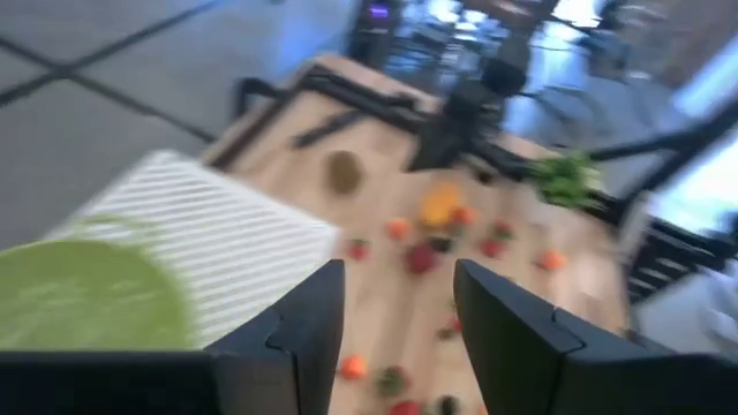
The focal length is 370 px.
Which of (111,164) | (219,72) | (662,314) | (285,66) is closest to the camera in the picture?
(662,314)

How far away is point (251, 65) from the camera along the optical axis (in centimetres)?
235.7

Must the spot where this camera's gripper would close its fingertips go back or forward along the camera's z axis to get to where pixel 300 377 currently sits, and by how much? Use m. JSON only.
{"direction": "back", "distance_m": 0.050}

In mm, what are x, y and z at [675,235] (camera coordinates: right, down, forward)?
(664, 53, 807)

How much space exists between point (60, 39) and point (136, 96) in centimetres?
59.4

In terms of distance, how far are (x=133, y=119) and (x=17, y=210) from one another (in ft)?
2.078

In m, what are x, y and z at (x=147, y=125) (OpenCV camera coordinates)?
(-1.084, -0.417, 1.789)

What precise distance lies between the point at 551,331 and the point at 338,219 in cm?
53.3

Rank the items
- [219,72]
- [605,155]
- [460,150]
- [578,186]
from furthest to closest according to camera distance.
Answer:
1. [219,72]
2. [605,155]
3. [578,186]
4. [460,150]

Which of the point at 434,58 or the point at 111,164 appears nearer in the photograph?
the point at 111,164

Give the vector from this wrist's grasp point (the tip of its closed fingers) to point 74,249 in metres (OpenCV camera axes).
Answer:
(-0.208, 0.006, 0.136)

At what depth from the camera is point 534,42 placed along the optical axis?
0.505 m

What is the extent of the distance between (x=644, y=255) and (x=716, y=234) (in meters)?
0.149

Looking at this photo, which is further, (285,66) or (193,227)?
(285,66)

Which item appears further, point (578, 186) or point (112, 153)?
point (112, 153)

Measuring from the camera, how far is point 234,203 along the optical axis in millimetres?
382

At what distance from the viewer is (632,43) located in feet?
10.332

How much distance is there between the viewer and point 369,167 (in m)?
0.693

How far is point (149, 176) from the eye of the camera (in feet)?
1.219

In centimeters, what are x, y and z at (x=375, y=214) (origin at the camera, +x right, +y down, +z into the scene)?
(0.6, 0.6, 62.1)

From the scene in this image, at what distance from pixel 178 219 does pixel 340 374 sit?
25.1 cm

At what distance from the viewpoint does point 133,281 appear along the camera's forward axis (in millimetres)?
261

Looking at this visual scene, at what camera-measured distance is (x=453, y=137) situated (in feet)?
1.608

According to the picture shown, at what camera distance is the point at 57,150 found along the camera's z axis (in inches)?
61.04

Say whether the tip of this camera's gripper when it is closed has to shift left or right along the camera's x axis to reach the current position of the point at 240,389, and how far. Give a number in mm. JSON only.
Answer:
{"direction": "left", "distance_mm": 23}

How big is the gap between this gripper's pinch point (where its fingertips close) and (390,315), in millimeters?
418

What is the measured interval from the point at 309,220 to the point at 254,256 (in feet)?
0.238
